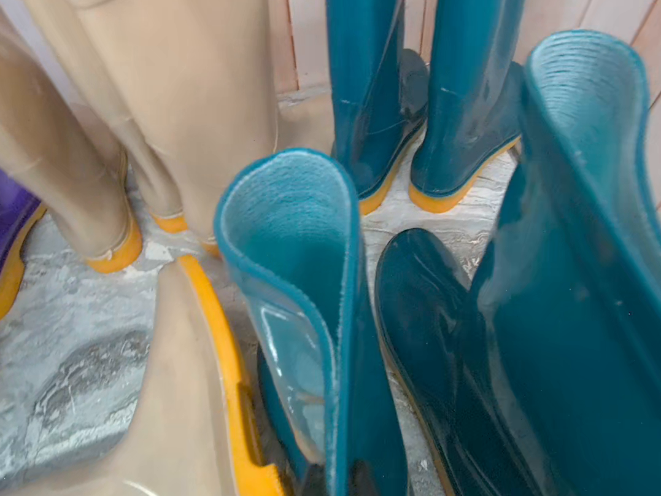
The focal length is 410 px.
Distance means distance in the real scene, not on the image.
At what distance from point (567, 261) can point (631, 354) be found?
0.029 metres

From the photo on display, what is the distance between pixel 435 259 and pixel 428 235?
3.6 centimetres

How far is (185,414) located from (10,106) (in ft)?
0.741

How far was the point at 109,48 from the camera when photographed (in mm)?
241

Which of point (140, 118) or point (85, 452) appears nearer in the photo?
point (140, 118)

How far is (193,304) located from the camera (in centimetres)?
30.8

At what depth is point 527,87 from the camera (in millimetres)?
131

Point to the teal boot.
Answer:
(371,347)

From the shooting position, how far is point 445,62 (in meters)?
0.305

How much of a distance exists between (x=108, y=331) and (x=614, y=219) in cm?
42.4

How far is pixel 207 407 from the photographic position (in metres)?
0.282

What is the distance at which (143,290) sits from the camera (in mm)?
426

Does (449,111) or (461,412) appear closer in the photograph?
(461,412)

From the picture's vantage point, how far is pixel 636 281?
3.69 inches

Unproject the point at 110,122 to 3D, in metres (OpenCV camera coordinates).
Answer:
(-0.170, -0.090, 0.324)

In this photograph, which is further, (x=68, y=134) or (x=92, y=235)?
(x=92, y=235)

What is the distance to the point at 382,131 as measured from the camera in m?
0.398

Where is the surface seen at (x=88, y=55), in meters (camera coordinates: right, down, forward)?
(-0.161, -0.119, 0.279)
